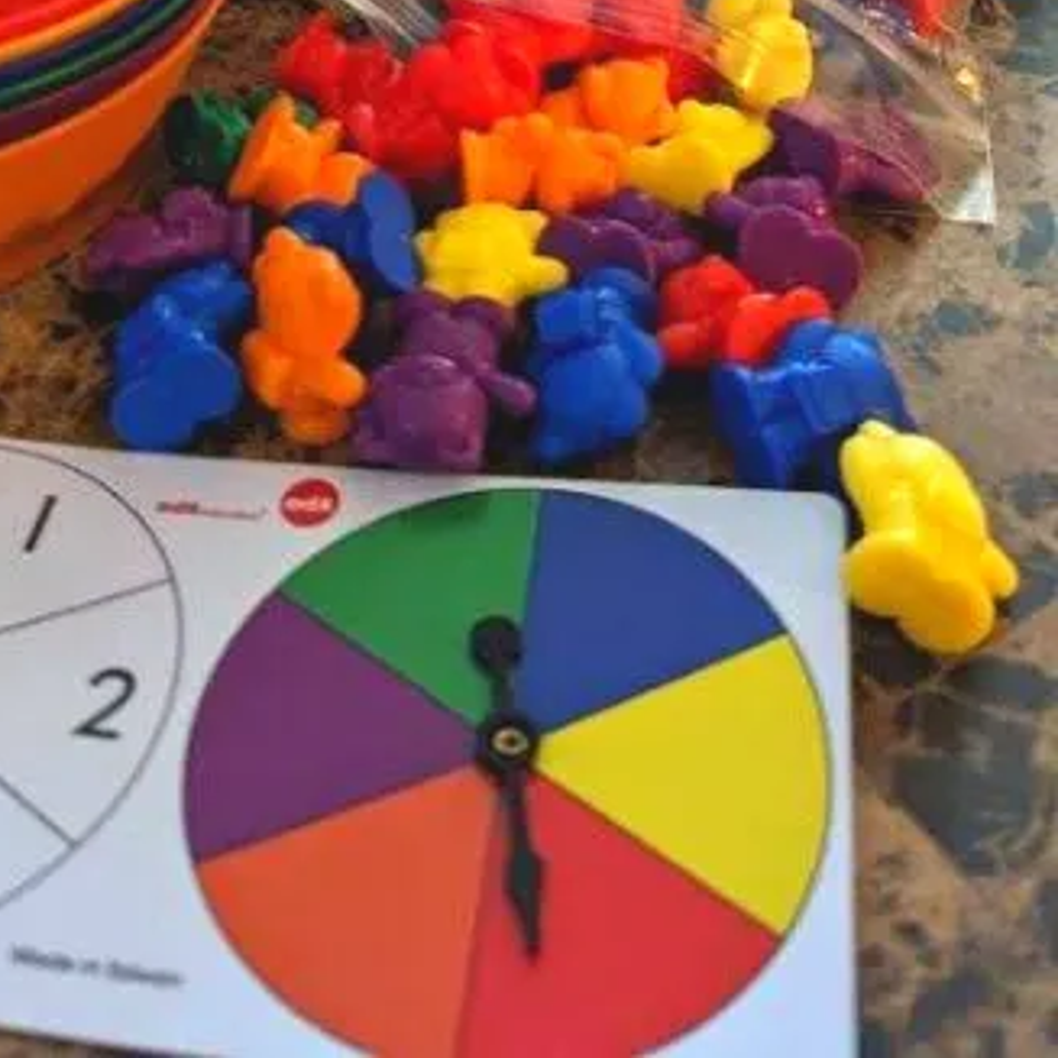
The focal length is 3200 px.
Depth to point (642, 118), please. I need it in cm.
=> 55.8 cm
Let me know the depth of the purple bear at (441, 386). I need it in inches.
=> 19.8 in
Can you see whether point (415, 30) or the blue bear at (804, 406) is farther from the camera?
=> point (415, 30)
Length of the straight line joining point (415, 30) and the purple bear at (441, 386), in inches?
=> 4.1 in
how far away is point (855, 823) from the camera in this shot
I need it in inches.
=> 18.2 in
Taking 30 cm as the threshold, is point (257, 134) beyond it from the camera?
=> yes
